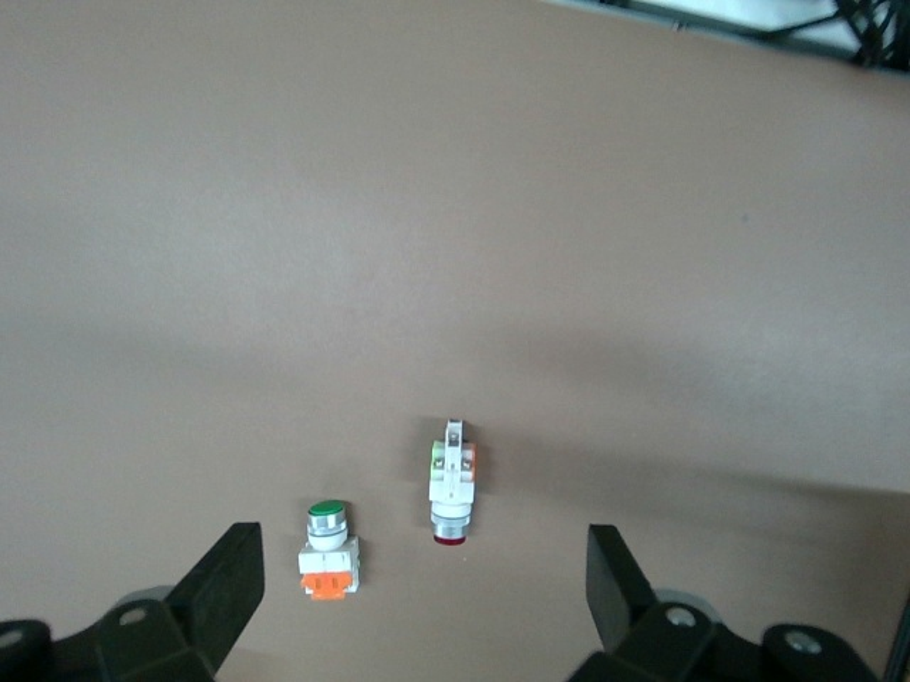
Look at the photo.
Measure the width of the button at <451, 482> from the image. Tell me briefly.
Roughly 31 millimetres.

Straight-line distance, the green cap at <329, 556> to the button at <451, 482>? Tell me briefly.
About 104 millimetres apart.

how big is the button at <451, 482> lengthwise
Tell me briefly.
86 millimetres or so.

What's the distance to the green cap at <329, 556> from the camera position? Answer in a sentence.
I'd say 387 millimetres.

